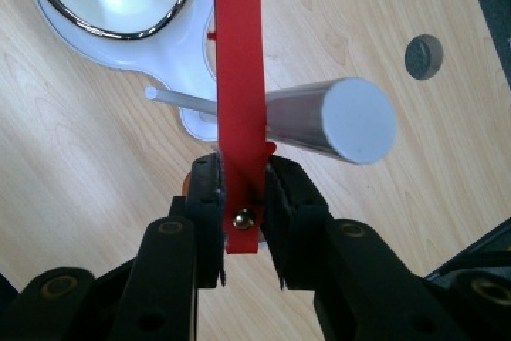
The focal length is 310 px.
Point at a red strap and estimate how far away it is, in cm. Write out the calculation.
Position in the image: (240, 68)
Edges: (219, 127), (265, 125)
Apparent size = sqrt((265 - 219)^2 + (127 - 125)^2) = 46 px
True size ≈ 1.4 cm
Depth = focal length * true size / apparent size = 310 * 1.4 / 46 = 9.4 cm
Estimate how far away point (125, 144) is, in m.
0.313
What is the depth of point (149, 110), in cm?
31.1
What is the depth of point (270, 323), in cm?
37.8
